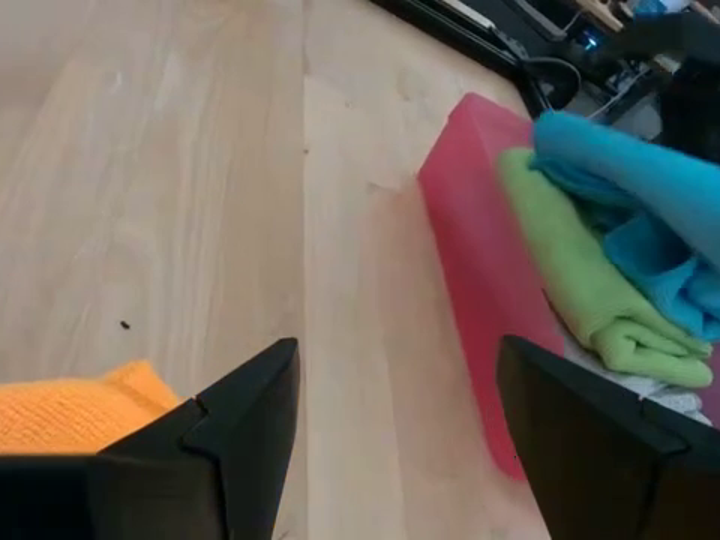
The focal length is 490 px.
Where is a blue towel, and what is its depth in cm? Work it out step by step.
Position in the image: (702, 230)
Endpoints: (634, 283), (684, 154)
Apparent span = sqrt((684 - 634)^2 + (283 - 154)^2) = 138 px
Real span ≈ 6.4 cm
Distance from the camera = focal length * real span / apparent span = 490 * 6.4 / 138 = 22.7 cm
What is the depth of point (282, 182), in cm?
29.1
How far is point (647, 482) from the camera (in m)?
0.060
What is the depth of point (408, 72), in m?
0.477
